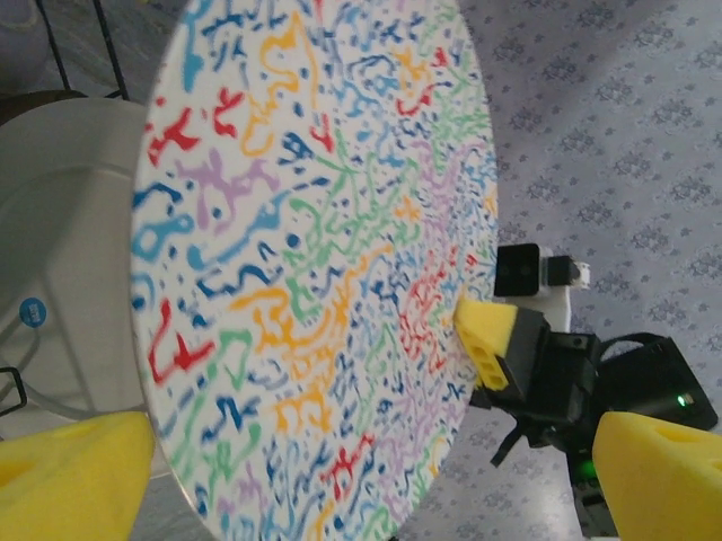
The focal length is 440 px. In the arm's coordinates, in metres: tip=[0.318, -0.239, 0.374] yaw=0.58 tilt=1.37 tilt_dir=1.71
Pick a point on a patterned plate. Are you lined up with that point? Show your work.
Patterned plate: pixel (316, 259)
Spot straight below the gripper: (218, 459)
Offset right in the picture ≈ 0.008 m
Offset up in the picture ≈ 0.062 m
Picture right, in the arm's axes = (cos(yaw), sin(yaw)) = (cos(0.58), sin(0.58)) = (0.836, 0.548)
Picture up, in the arm's axes = (-sin(yaw), cos(yaw)) = (-0.548, 0.836)
Move = offset right × picture right + offset up × picture up = 0.008 × (0.836, 0.548) + 0.062 × (-0.548, 0.836) = (-0.027, 0.056) m
Goal = tip + move = (0.318, -0.239) + (-0.027, 0.056) = (0.291, -0.183) m
Length of the move = √((-0.027)² + 0.056²) = 0.062 m
Lined up (within 0.02 m)? 0.062 ≥ 0.02, so no
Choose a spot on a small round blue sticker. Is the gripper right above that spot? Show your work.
Small round blue sticker: pixel (31, 310)
Spot straight below the gripper: (218, 459)
Offset right in the picture ≈ 0.032 m (measured in the arm's xy plane; from this camera angle, the point appears left of the landing spot)
Offset up in the picture ≈ 0.121 m
Picture right, in the arm's axes = (cos(yaw), sin(yaw)) = (cos(0.58), sin(0.58)) = (0.836, 0.548)
Picture up, in the arm's axes = (-sin(yaw), cos(yaw)) = (-0.548, 0.836)
Move = offset right × picture right + offset up × picture up = 0.032 × (0.836, 0.548) + 0.121 × (-0.548, 0.836) = (-0.040, 0.119) m
Goal = tip + move = (0.318, -0.239) + (-0.040, 0.119) = (0.278, -0.120) m
Length of the move = √((-0.040)² + 0.119²) = 0.126 m
Lined up (within 0.02 m)? 0.126 ≥ 0.02, so no
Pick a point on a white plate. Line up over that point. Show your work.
White plate: pixel (68, 225)
Spot straight below the gripper: (218, 459)
Offset right in the picture ≈ 0.011 m (measured in the arm's xy plane; from this camera angle, the point appears left of the landing spot)
Offset up in the picture ≈ 0.160 m
Picture right, in the arm's axes = (cos(yaw), sin(yaw)) = (cos(0.58), sin(0.58)) = (0.836, 0.548)
Picture up, in the arm's axes = (-sin(yaw), cos(yaw)) = (-0.548, 0.836)
Move = offset right × picture right + offset up × picture up = 0.011 × (0.836, 0.548) + 0.160 × (-0.548, 0.836) = (-0.078, 0.140) m
Goal = tip + move = (0.318, -0.239) + (-0.078, 0.140) = (0.240, -0.099) m
Length of the move = √((-0.078)² + 0.140²) = 0.160 m
Lined up before moving (within 0.02 m)? 0.160 ≥ 0.02, so no
